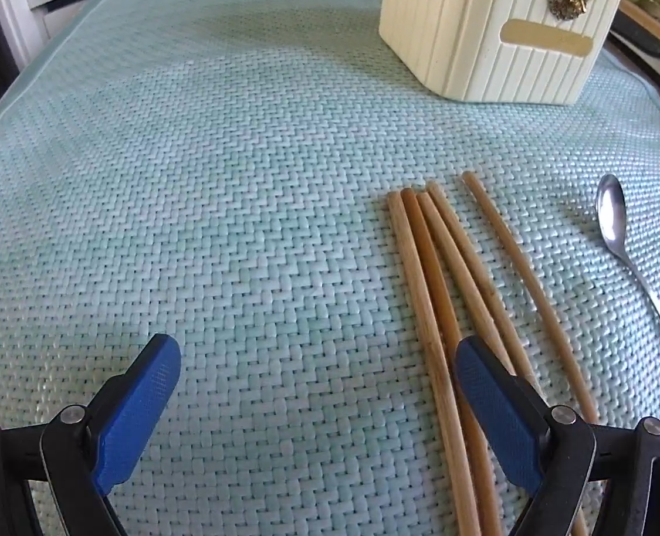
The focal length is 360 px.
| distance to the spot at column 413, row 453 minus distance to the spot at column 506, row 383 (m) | 0.024 |
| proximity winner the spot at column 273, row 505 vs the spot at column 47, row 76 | spot at column 273, row 505 |
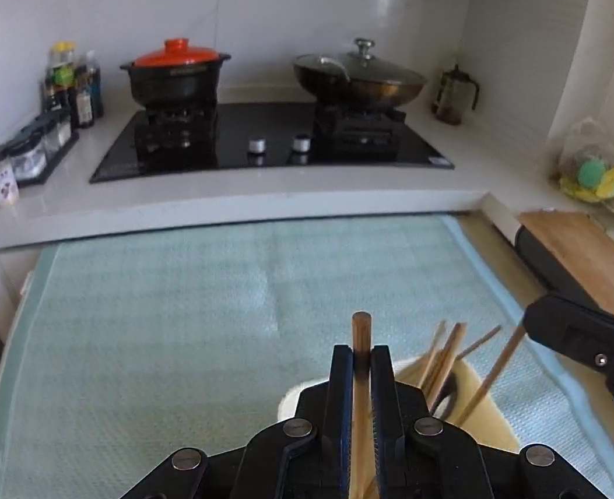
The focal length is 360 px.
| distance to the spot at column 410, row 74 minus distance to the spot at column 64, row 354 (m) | 0.372 |
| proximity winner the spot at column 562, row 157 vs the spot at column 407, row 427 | spot at column 407, row 427 |
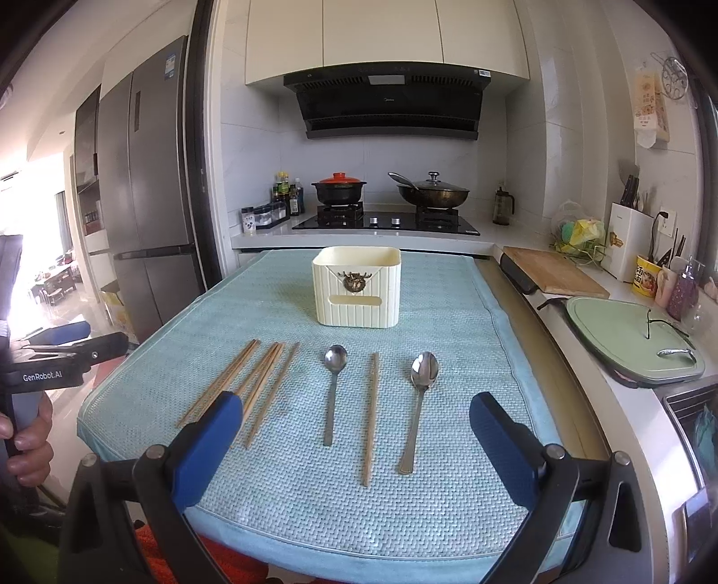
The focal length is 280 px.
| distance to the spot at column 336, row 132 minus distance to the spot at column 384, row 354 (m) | 0.748 |
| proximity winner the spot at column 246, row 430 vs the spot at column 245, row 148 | spot at column 246, row 430 |
